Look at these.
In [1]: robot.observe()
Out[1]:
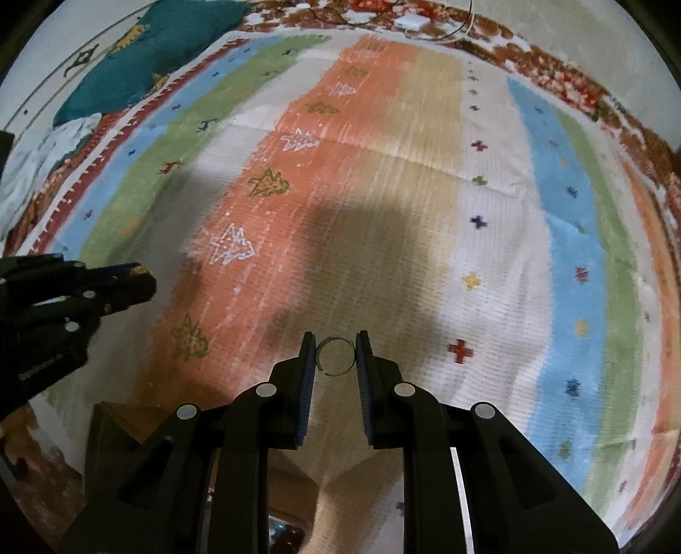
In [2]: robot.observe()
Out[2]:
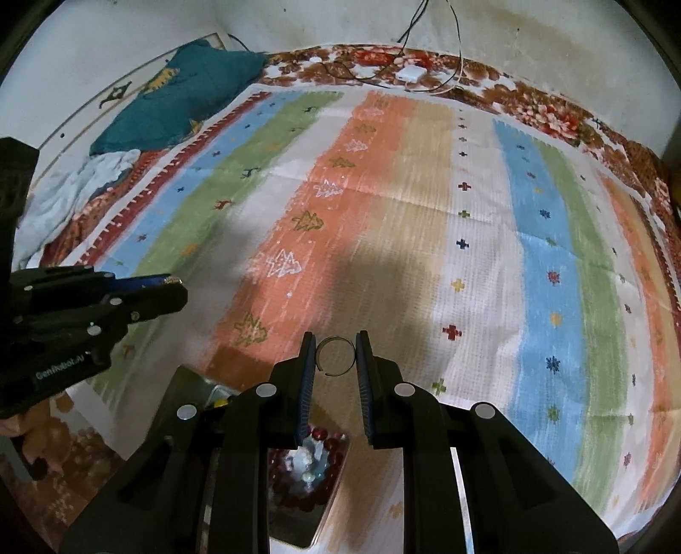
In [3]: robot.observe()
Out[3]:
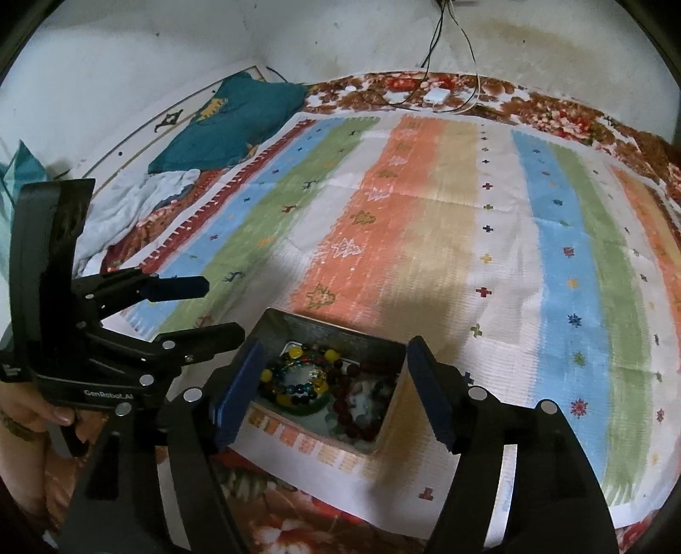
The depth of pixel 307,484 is 0.19 m.
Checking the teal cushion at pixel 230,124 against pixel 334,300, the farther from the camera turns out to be the teal cushion at pixel 230,124.
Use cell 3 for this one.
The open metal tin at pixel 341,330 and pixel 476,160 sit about 0.47 m from each other.
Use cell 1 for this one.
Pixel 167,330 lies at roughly 0.17 m from the camera.
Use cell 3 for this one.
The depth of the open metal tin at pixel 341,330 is 0.22 m.
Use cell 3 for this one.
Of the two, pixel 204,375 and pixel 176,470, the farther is pixel 204,375.
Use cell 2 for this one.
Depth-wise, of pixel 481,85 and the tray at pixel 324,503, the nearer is the tray at pixel 324,503.
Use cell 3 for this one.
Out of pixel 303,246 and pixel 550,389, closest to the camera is pixel 550,389.
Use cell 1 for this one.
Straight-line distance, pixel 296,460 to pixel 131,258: 0.23 m.
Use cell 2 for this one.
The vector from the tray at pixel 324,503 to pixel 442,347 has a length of 0.18 m.
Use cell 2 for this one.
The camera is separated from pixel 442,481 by 0.04 m.
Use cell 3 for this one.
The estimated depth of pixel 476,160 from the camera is 0.45 m.
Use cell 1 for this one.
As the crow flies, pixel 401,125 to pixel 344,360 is 0.25 m.
